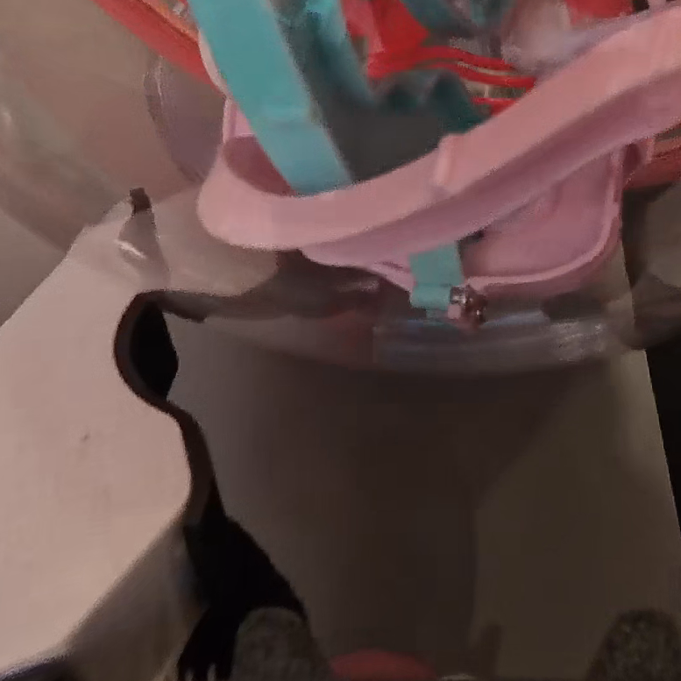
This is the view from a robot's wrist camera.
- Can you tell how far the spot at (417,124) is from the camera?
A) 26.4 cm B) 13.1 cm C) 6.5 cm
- C
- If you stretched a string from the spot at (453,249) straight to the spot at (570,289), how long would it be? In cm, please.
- 1.6 cm.
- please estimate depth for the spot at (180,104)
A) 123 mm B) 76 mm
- B
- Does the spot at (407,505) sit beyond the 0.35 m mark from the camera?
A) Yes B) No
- B
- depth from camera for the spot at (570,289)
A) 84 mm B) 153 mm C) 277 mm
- A
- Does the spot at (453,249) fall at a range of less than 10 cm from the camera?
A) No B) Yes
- B
